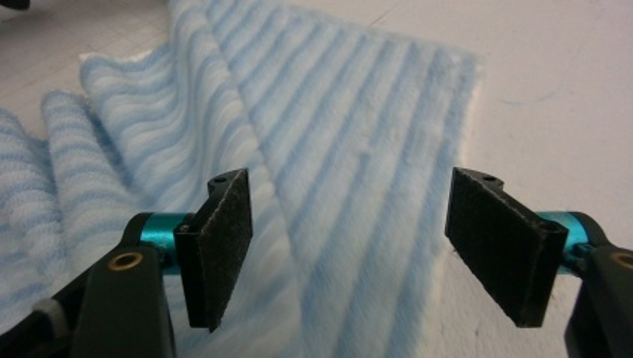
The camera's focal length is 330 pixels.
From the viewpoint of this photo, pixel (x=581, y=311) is 2.5in away.
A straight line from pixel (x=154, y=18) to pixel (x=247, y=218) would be 9.3in long.
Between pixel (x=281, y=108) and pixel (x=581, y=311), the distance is 6.6in.
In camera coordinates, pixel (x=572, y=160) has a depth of 6.8in.
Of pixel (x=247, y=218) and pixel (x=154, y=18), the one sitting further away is pixel (x=154, y=18).
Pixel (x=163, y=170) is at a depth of 6.8in.
